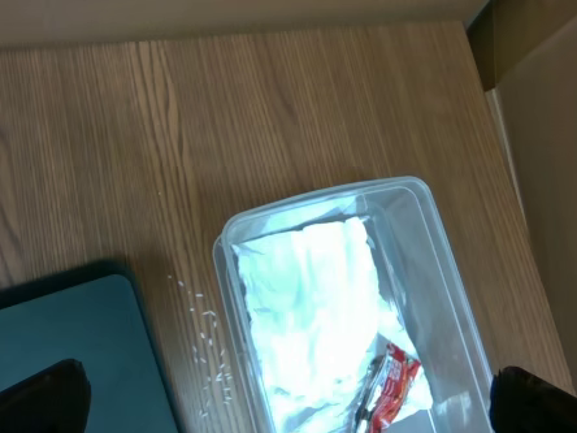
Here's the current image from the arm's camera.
Counting only the direction the gripper points, the red wrapper at pixel (393,372) is ahead of the jaw tips by 212 mm.
Horizontally, the red wrapper at pixel (393,372) is offset from the gripper to the right.
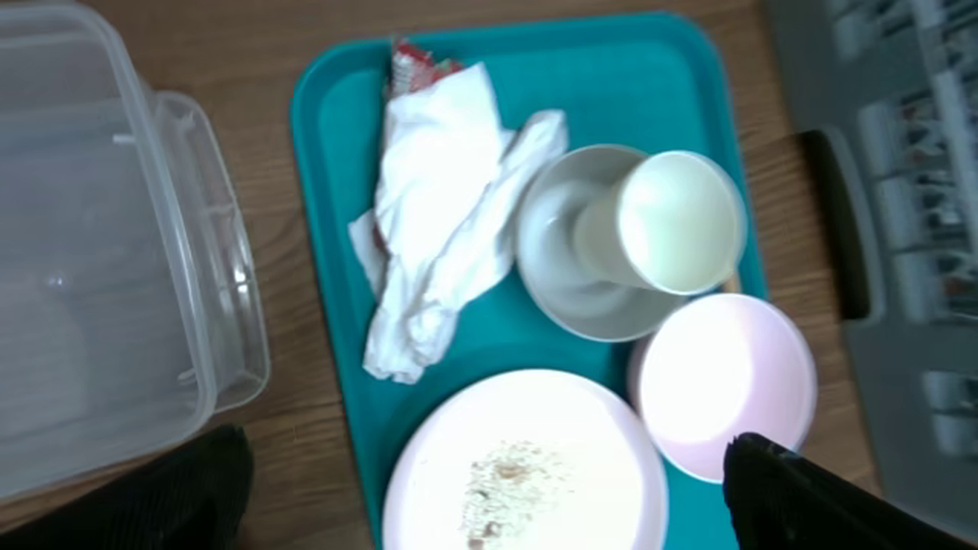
Counting only the direction the gripper points, the white bowl at pixel (722,376) is ahead of the jaw tips by 222 mm.
Horizontally, the white bowl at pixel (722,376) is offset from the gripper to the right.
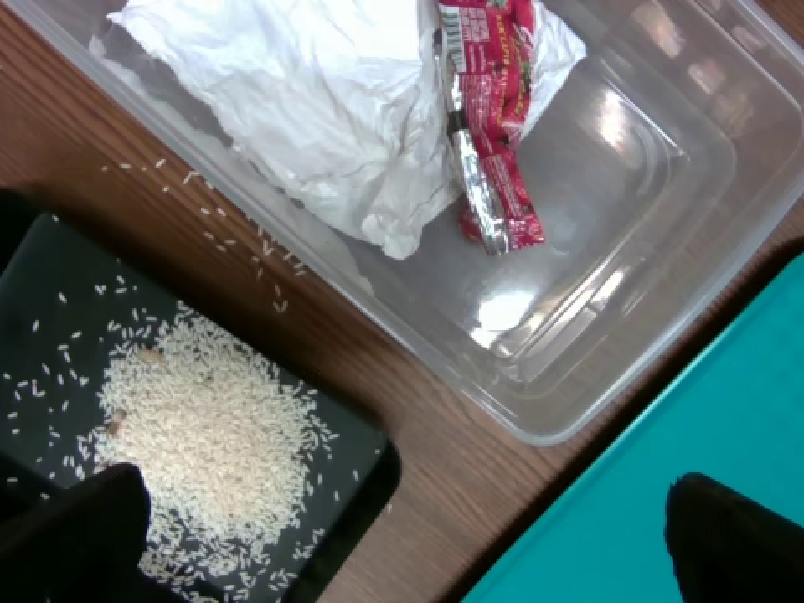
Counting only the direction the gripper points, the black tray at pixel (15,258) is ahead of the jaw tips by 226 mm.
Horizontally, the black tray at pixel (15,258) is offset from the gripper to the left.
